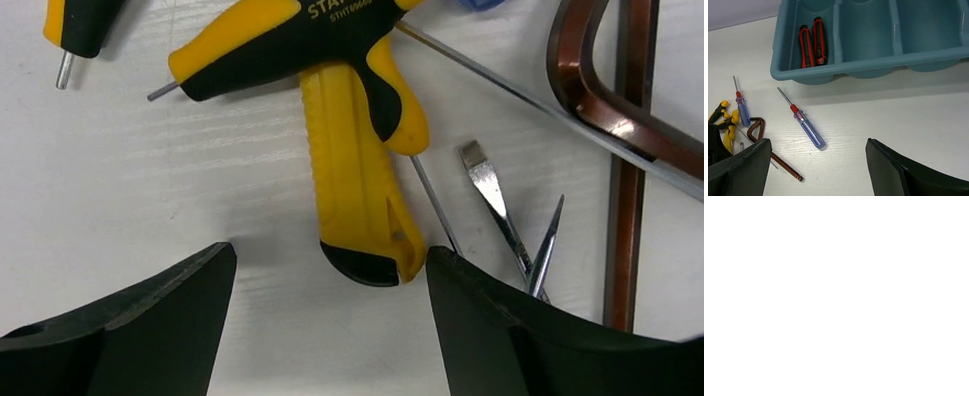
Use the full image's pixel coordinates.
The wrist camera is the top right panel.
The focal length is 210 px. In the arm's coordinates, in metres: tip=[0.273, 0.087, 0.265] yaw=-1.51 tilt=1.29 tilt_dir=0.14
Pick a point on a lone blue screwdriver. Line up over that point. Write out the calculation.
Lone blue screwdriver: pixel (809, 129)
Where the gripper would land: (859, 183)
Error right in the picture ≈ -0.095 m
Error up in the picture ≈ 0.108 m
Picture right, in the arm's axes = (cos(yaw), sin(yaw)) = (cos(-1.51), sin(-1.51)) = (0.061, -0.998)
Picture up, in the arm's axes = (-sin(yaw), cos(yaw)) = (0.998, 0.061)
Move = error right × picture right + error up × picture up = -0.095 × (0.061, -0.998) + 0.108 × (0.998, 0.061) = (0.102, 0.101) m
Goal = tip + move = (0.273, 0.087) + (0.102, 0.101) = (0.375, 0.188) m
Length of the move = √(0.102² + 0.101²) = 0.144 m
Lined up before moving (within 0.02 m)? 0.144 ≥ 0.02, so no
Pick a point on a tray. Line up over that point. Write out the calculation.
Tray: pixel (872, 67)
Where the gripper would land: (859, 183)
Error right in the picture ≈ 0.046 m
Error up in the picture ≈ 0.186 m
Picture right, in the arm's axes = (cos(yaw), sin(yaw)) = (cos(-1.51), sin(-1.51)) = (0.061, -0.998)
Picture up, in the arm's axes = (-sin(yaw), cos(yaw)) = (0.998, 0.061)
Move = error right × picture right + error up × picture up = 0.046 × (0.061, -0.998) + 0.186 × (0.998, 0.061) = (0.188, -0.035) m
Goal = tip + move = (0.273, 0.087) + (0.188, -0.035) = (0.461, 0.052) m
Length of the move = √(0.188² + (-0.035)²) = 0.191 m
Lined up before moving (within 0.02 m)? 0.191 ≥ 0.02, so no
